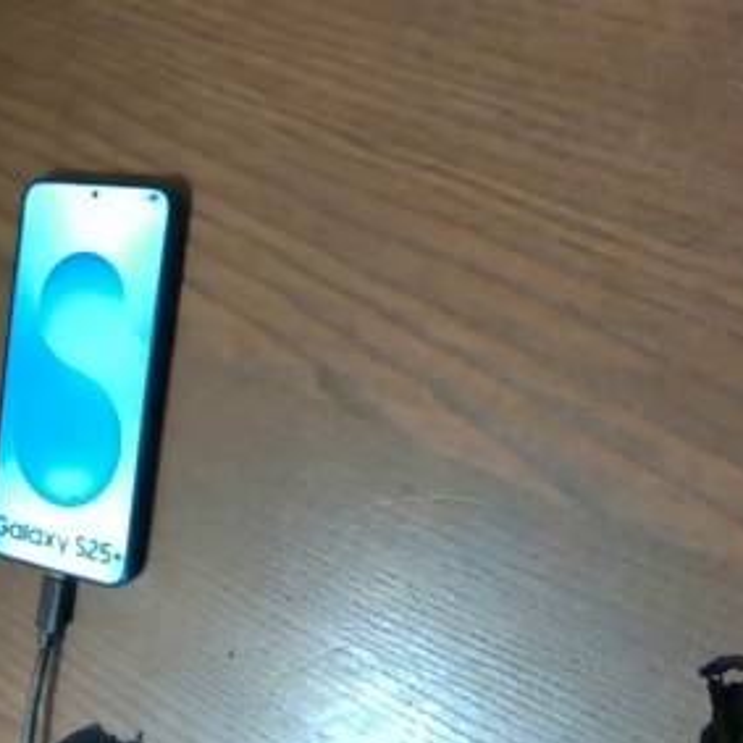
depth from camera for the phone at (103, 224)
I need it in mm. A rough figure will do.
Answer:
Roughly 330 millimeters.
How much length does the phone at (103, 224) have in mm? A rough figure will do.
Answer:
I'd guess 157 millimeters.
